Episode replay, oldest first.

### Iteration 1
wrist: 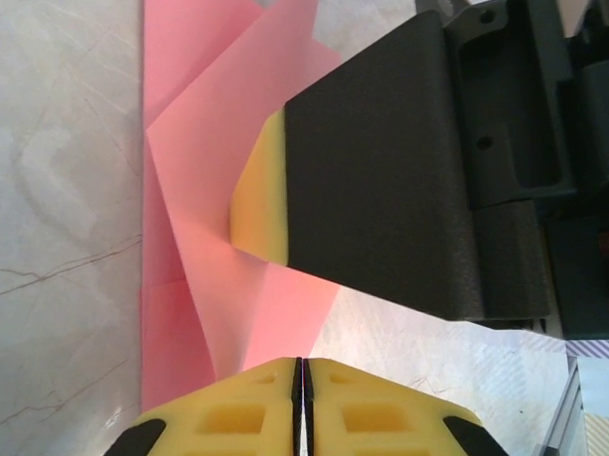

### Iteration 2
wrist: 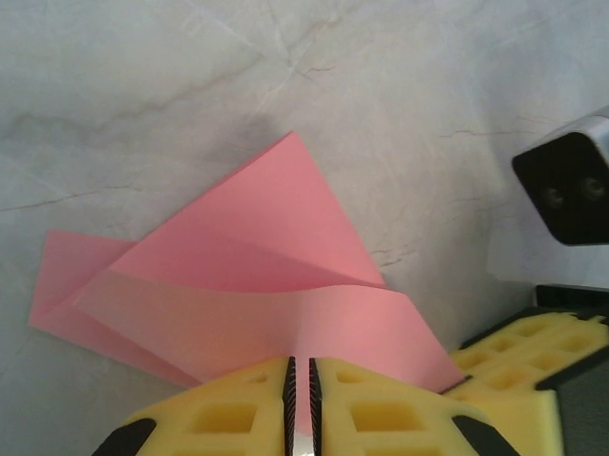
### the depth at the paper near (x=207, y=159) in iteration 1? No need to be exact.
Approximately 12 centimetres

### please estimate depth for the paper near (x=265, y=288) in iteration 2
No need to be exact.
Approximately 10 centimetres

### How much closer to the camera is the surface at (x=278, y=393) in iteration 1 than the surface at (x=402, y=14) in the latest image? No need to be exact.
7 centimetres

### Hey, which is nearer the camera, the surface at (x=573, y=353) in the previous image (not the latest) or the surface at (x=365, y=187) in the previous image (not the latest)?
The surface at (x=365, y=187) in the previous image (not the latest)

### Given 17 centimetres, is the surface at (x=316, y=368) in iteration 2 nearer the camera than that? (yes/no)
Yes

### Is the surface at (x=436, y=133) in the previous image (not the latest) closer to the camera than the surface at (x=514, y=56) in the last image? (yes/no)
Yes

